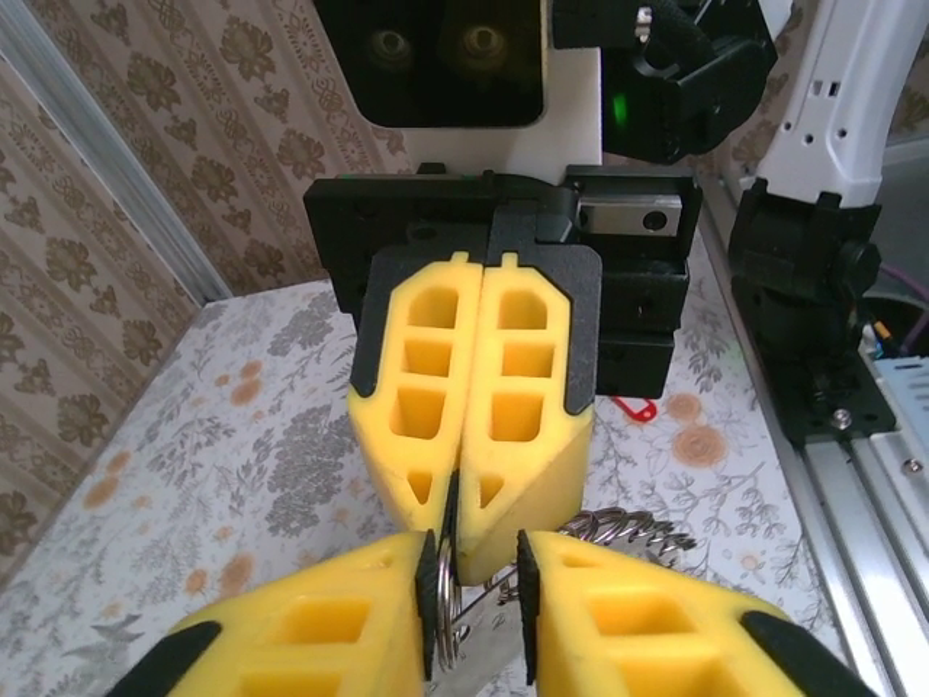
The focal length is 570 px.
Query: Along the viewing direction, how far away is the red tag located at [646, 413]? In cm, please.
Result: 47.3cm
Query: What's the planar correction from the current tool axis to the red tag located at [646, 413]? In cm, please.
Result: 14.5cm to the right; 18.2cm down
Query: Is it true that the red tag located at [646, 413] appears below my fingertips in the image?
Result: no
